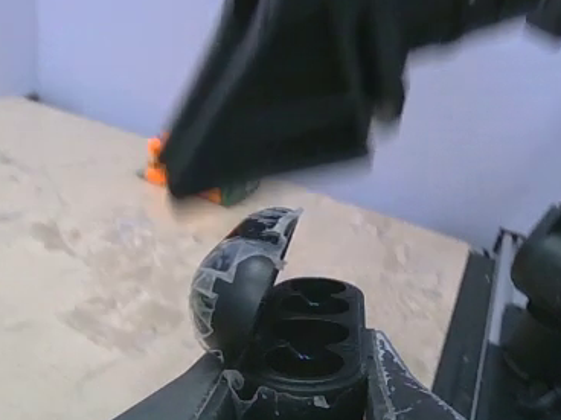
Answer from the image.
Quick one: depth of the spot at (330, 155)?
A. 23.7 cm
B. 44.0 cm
A

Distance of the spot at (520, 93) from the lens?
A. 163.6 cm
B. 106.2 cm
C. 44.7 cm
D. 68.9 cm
D

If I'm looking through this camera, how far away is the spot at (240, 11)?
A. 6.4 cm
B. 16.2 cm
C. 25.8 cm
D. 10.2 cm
C

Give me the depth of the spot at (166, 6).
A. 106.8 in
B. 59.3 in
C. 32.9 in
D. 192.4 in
C

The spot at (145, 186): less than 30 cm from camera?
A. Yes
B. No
B

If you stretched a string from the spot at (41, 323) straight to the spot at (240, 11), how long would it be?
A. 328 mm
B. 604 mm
A

